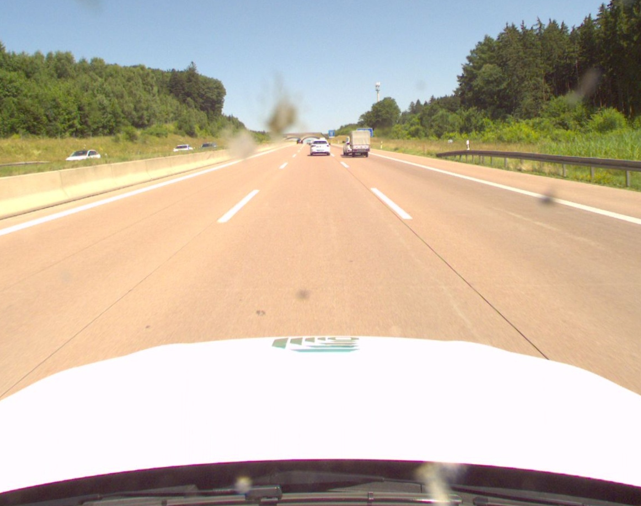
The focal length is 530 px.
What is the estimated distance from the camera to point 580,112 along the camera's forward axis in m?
72.4

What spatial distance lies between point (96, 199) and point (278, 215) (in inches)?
235

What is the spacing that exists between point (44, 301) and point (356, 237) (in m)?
4.32

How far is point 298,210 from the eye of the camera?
11143 mm

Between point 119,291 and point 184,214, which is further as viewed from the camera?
point 184,214

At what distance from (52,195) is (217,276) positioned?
898cm

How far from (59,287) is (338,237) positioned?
12.9 feet

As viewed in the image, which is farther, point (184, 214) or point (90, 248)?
point (184, 214)

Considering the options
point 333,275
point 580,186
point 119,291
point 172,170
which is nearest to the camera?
point 119,291

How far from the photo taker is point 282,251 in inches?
286

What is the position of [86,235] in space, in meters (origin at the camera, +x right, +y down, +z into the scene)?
(-3.78, -0.30, 8.65)

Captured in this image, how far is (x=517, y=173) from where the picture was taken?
20420 mm

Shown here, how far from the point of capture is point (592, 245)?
7425 millimetres

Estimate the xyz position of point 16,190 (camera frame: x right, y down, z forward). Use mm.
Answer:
(-6681, -1356, 11574)

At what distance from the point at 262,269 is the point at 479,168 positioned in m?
19.9

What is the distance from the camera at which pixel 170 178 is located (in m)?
20.7

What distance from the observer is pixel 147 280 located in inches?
232

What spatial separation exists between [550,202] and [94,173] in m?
12.4

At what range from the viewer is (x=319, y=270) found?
6246mm

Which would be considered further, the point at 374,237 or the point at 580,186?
the point at 580,186

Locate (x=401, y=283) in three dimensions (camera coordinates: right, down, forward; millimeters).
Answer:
(817, 271, 5673)

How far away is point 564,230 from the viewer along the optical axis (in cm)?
858

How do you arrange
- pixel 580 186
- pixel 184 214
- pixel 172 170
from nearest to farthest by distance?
pixel 184 214 < pixel 580 186 < pixel 172 170
